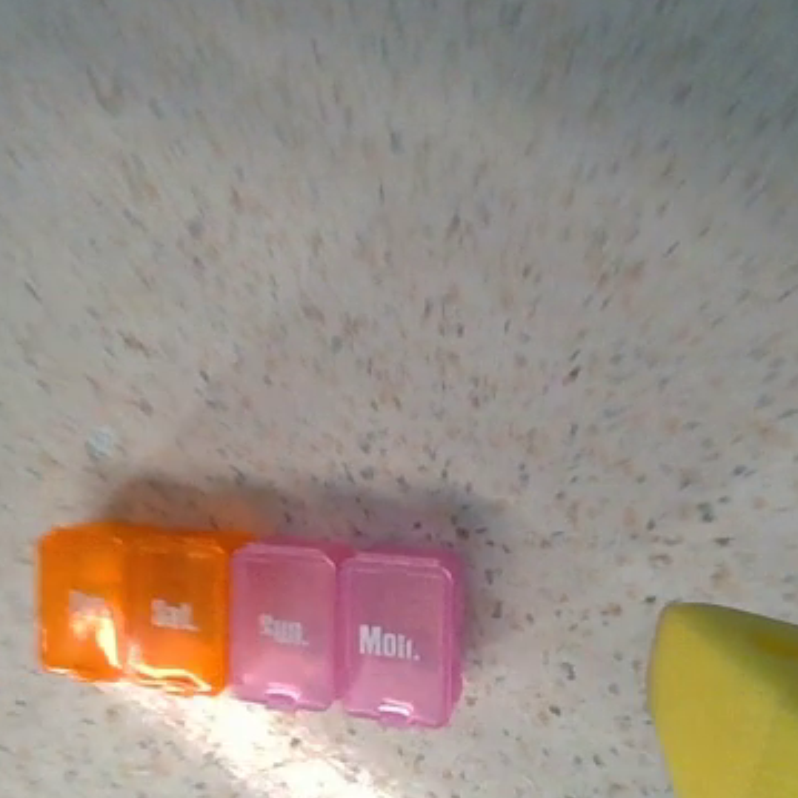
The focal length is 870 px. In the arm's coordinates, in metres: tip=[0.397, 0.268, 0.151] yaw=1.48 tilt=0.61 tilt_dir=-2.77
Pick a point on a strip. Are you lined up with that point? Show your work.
Strip: at (250, 619)
Where the gripper would land if lowered straight down: (476, 500)
Offset right in the image ≈ -0.054 m
Offset up in the image ≈ -0.028 m
Image right, in the arm's axes = (cos(yaw), sin(yaw)) = (cos(1.48), sin(1.48)) = (0.091, 0.996)
Image up, in the arm's axes = (-sin(yaw), cos(yaw)) = (-0.996, 0.091)
Move = offset right × image right + offset up × image up = -0.054 × (0.091, 0.996) + (-0.028) × (-0.996, 0.091) = (0.023, -0.056) m
New position = tip + move = (0.397, 0.268) + (0.023, -0.056) = (0.420, 0.212) m
Length of the move = √(0.023² + (-0.056)²) = 0.061 m
Lined up (within 0.02 m)? 0.061 ≥ 0.02, so no
